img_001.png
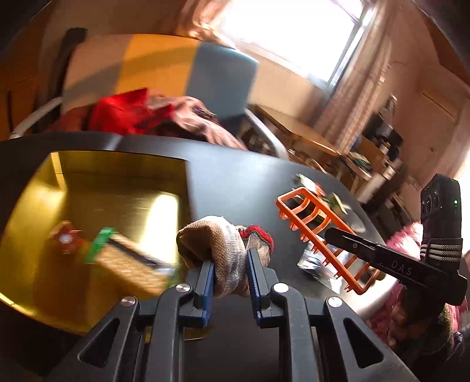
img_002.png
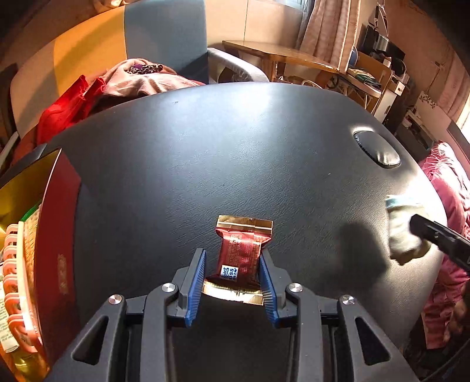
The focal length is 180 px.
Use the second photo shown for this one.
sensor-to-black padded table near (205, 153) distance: 8.1 in
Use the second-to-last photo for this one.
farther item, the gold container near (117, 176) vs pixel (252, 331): The gold container near (117, 176)
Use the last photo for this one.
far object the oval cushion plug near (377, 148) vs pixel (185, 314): The oval cushion plug near (377, 148)
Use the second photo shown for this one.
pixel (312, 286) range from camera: 5.2 in
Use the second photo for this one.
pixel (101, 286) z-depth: 4.6 in
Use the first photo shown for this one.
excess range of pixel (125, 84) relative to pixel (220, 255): 21.8 in
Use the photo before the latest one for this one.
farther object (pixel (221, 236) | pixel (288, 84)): Pixel (288, 84)
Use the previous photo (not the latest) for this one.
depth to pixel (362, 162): 55.0 in
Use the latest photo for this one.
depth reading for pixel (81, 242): 5.2 in
